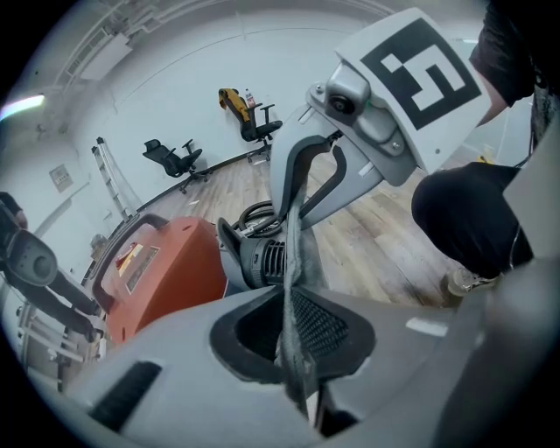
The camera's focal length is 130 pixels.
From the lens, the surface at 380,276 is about four hundred twenty millimetres away.
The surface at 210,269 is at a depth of one hundred twenty-three millimetres.
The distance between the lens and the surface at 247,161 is two thousand one hundred thirteen millimetres.
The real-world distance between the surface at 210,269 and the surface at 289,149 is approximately one hundred forty-three millimetres.
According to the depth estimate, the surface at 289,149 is one hundred eleven millimetres from the camera.
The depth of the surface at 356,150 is ninety-two millimetres.
